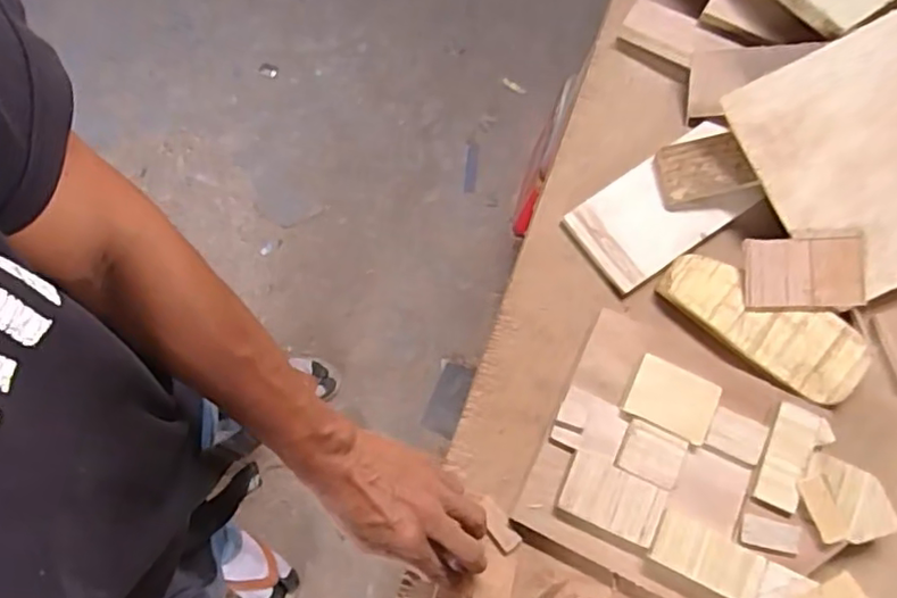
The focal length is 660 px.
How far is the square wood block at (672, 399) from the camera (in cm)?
53.4
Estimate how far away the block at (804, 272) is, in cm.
55.9
